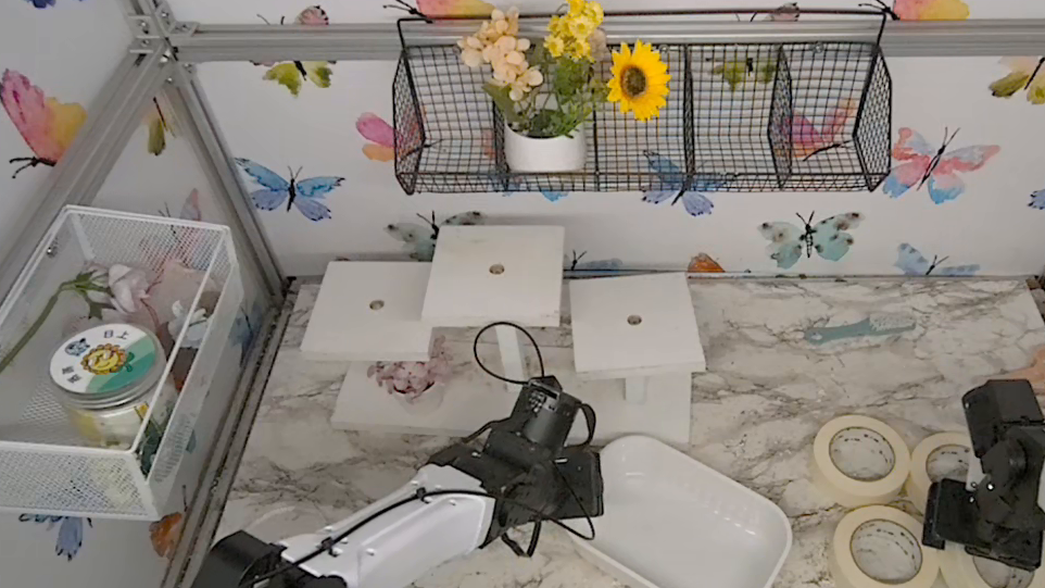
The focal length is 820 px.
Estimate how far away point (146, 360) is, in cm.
67.3
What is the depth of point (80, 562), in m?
0.84
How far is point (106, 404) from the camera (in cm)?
65.6
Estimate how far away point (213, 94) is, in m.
1.03
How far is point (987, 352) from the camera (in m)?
1.16
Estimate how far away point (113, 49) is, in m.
0.92
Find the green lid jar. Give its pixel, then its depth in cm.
(103, 377), 65.4 cm
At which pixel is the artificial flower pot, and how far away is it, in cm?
(551, 75), 88.0 cm
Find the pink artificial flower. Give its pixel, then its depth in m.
(406, 377), 0.988 m
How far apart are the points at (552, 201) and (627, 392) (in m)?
0.31
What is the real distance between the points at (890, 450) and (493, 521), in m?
0.57
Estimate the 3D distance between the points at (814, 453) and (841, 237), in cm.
37.3
